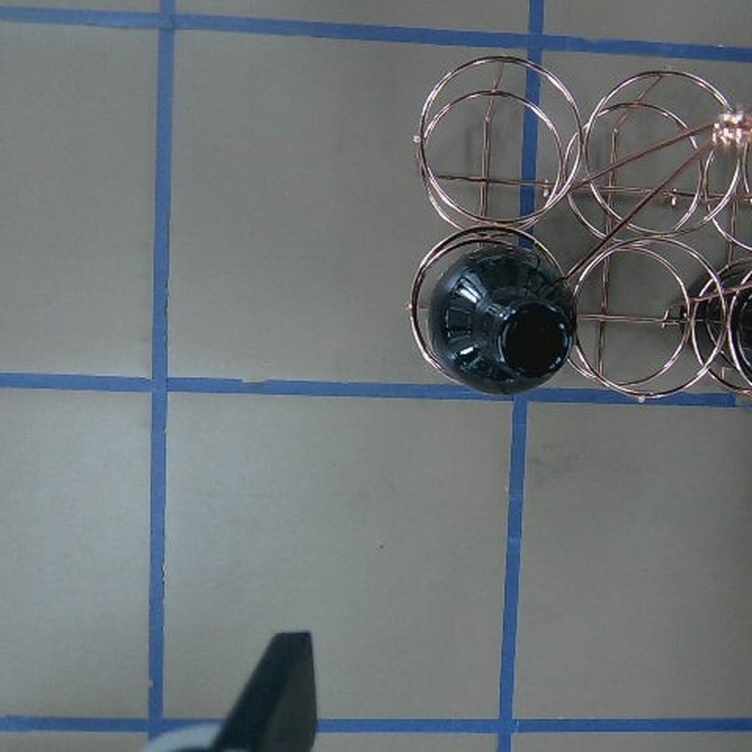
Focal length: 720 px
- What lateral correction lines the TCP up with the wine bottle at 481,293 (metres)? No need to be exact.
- Left: 0.01 m.
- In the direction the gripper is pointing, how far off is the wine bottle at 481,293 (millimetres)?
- 171 mm.
